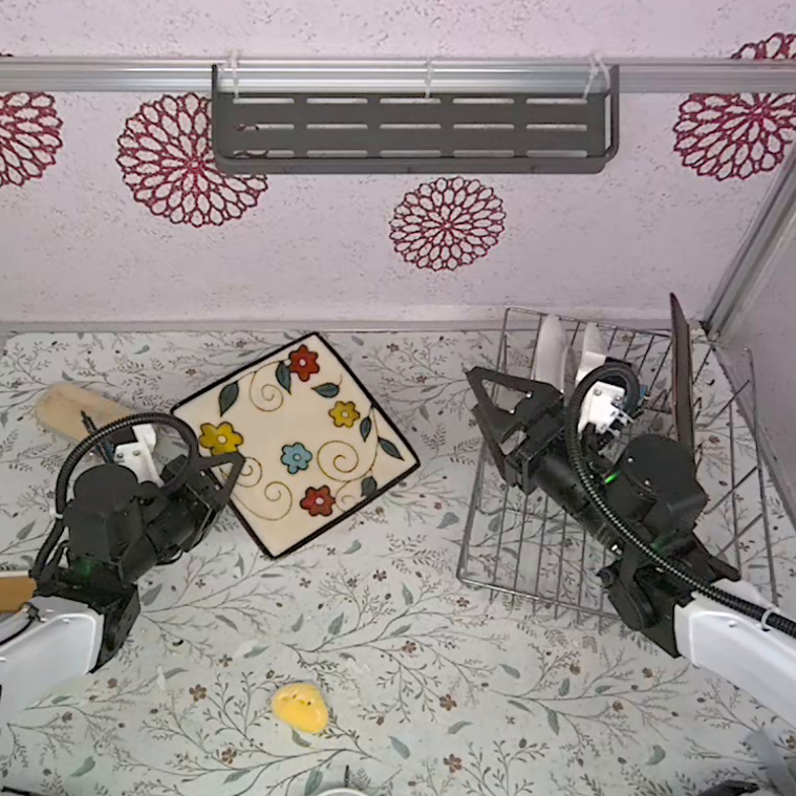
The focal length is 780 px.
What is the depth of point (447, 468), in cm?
107.7
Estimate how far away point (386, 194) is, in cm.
110.4
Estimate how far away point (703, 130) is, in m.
1.03
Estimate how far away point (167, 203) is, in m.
1.10
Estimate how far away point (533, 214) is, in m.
1.13
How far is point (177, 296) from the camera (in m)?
1.23
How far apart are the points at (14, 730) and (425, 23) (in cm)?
92.2
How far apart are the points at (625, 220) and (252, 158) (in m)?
0.55
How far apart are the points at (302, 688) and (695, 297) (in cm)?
86.9
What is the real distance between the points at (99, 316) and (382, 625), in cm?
68.0
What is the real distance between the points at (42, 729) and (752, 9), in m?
1.14
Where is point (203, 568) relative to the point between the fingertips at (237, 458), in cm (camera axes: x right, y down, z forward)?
-5.3, 14.6, 11.1
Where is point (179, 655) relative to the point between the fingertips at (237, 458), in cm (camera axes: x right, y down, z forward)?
-7.1, 23.2, 3.9
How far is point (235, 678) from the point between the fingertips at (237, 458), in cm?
25.3
